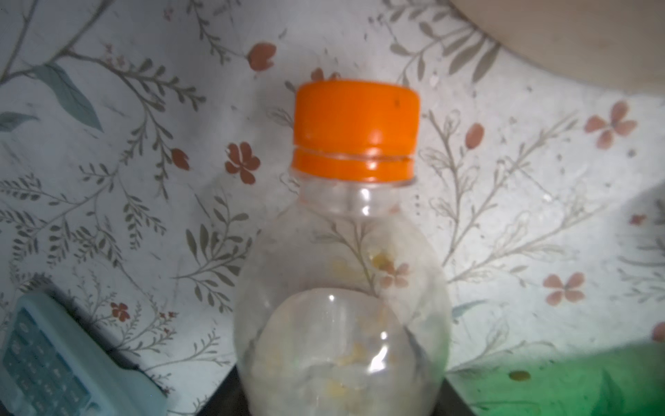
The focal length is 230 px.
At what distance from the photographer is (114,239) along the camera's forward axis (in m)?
0.129

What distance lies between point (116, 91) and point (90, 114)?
0.020 meters

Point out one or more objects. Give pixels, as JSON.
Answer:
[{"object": "orange-capped bottle", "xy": [342, 288]}]

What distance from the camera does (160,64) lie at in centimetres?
9.7

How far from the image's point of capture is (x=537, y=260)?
0.088m

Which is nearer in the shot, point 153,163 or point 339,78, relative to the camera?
point 339,78

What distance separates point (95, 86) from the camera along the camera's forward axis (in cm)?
10.6

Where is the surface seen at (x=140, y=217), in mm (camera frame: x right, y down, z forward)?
(-100, 4, 121)

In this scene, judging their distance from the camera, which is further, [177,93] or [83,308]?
[83,308]

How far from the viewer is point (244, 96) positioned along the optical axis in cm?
9.4

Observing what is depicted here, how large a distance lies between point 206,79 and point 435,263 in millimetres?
116

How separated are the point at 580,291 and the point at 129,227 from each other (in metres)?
0.206

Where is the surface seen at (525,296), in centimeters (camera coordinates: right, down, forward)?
(7.6, 3.2, 9.2)

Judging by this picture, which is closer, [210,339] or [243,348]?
[243,348]

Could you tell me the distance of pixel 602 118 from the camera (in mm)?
73

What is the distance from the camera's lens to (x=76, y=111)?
11.2 centimetres

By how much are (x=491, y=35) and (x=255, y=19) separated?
0.262ft

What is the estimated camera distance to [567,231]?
8.3cm
